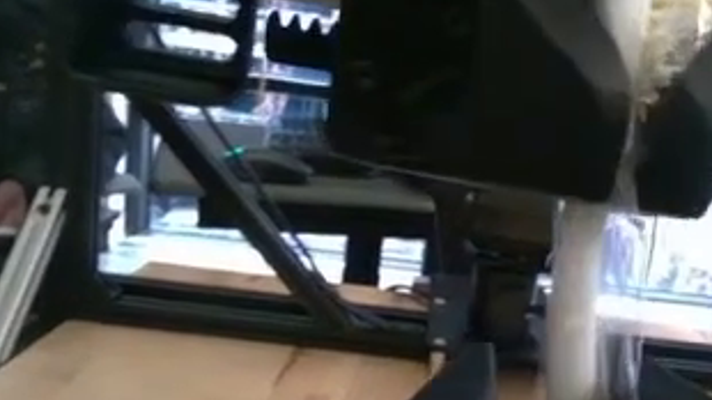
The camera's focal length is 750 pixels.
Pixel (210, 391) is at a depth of 53.6 cm.
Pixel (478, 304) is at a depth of 62.9 cm.
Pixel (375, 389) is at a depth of 55.9 cm.
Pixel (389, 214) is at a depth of 96.8 cm.
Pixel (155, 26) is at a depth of 15.8 cm.
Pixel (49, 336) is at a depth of 60.6 cm.
